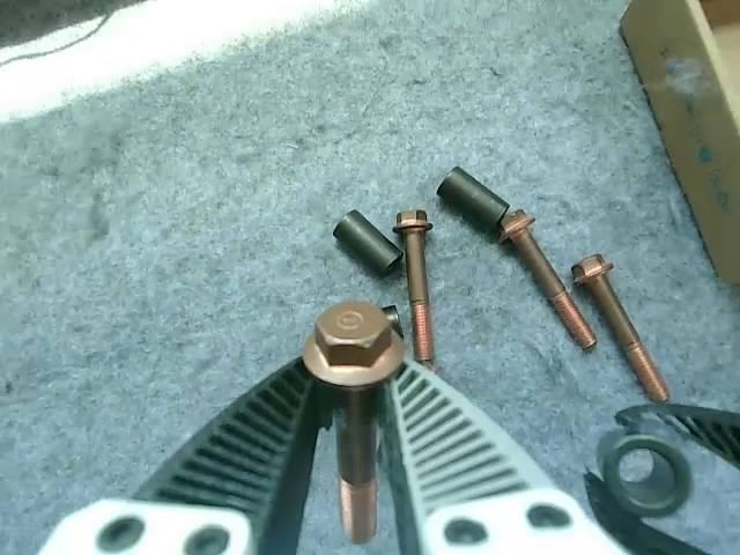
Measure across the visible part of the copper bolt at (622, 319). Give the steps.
Actual size: about 7.3 cm
Opposite edges: (584, 259), (668, 390)
Size in the image = sqrt((668 - 584)^2 + (390 - 259)^2) = 156 px
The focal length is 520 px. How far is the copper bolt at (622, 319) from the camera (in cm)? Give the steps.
Distance from the camera = focal length * actual size / size in the image = 520 * 7.3 / 156 = 24.3 cm
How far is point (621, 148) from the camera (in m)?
0.273
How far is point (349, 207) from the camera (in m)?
0.278
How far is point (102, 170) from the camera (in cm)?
29.2
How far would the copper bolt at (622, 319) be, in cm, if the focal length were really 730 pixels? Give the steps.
Distance from the camera = focal length * actual size / size in the image = 730 * 7.3 / 156 = 34.2 cm
